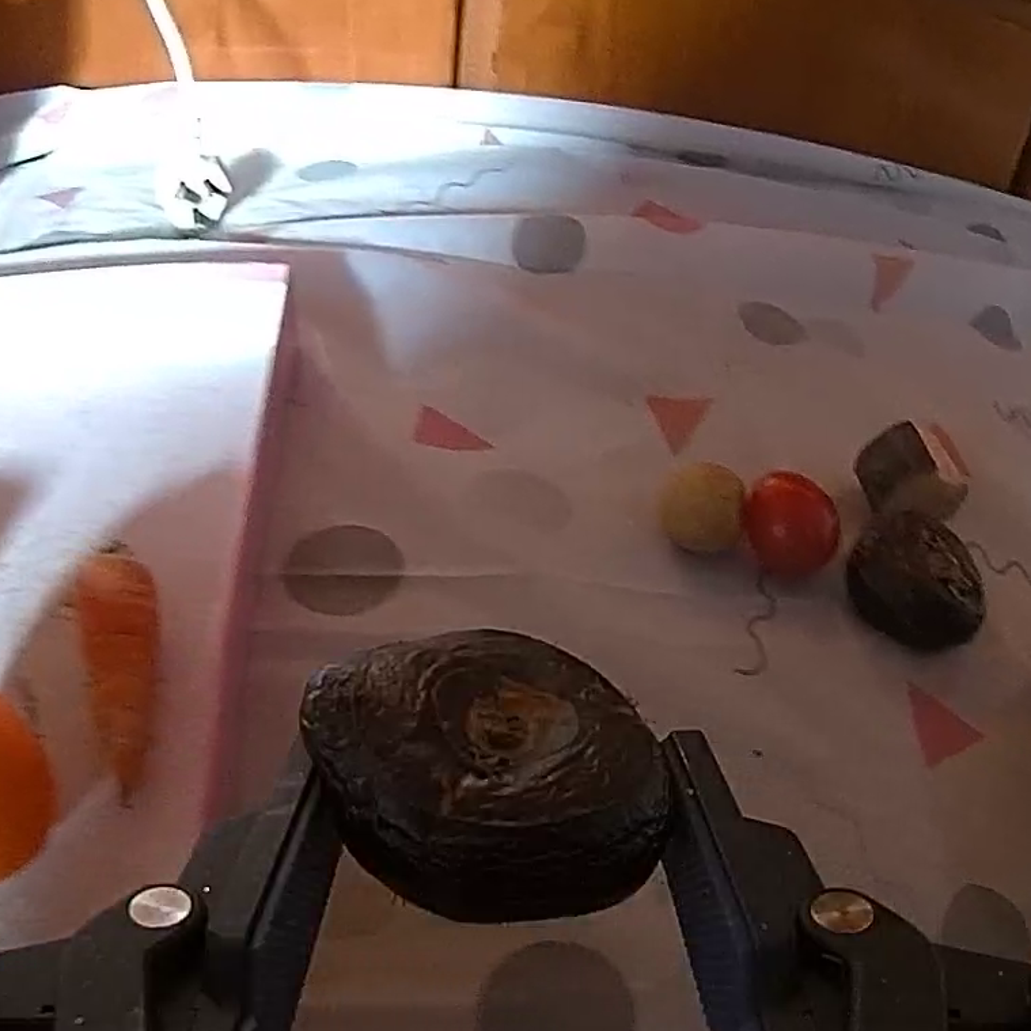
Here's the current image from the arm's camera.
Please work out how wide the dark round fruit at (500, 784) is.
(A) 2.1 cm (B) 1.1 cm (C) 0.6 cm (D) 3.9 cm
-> (D)
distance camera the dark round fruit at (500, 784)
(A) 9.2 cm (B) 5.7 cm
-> (A)
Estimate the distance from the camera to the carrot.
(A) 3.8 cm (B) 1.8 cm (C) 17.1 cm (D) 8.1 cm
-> (C)
